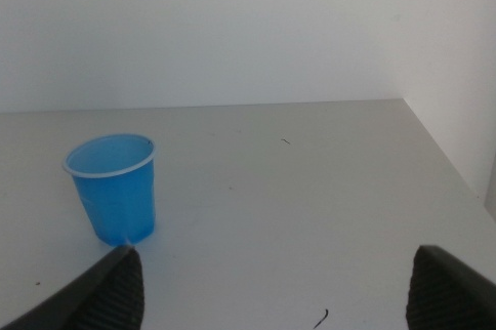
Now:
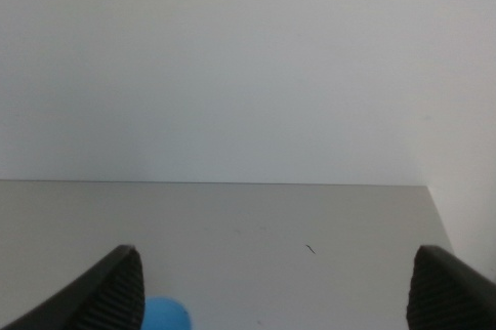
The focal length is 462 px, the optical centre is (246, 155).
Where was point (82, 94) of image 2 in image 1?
[55, 6]
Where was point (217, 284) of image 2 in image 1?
[189, 167]
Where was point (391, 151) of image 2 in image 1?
[363, 58]
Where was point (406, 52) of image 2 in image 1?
out of view
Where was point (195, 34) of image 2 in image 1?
out of view
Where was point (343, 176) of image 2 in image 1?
[318, 92]
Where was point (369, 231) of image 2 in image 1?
[344, 128]
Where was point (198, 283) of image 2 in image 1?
[169, 167]
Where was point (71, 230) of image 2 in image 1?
[41, 140]
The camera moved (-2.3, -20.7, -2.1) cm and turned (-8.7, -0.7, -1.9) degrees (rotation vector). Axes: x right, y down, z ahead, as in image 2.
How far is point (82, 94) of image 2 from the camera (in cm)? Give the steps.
Same point in image 1: (55, 6)
Lens distortion: small
Without the rotation = (55, 6) rotated by (8.7, 0.7, 1.9) degrees = (56, -82)
Parallax in y = -82 - 94 = -176 px
Pixels from centre = -82 - 155 = -237 px
Depth = (focal length * move down - pixels from centre * move ahead) / parallax = (462 * (-20.7) - (-237) * (-2.1)) / (-176) = (-9563.4 - 497.7) / (-176) = -10061.1 / (-176) = 57.2 cm
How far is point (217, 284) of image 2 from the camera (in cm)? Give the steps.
Same point in image 1: (189, 167)
Lens distortion: small
Without the rotation = (189, 167) rotated by (8.7, 0.7, 1.9) degrees = (195, 95)
Parallax in y = 95 - 284 = -189 px
Pixels from centre = 95 - 155 = -60 px
Depth = (focal length * move down - pixels from centre * move ahead) / parallax = (462 * (-20.7) - (-60) * (-2.1)) / (-189) = (-9563.4 - 126) / (-189) = -9689.4 / (-189) = 51.3 cm
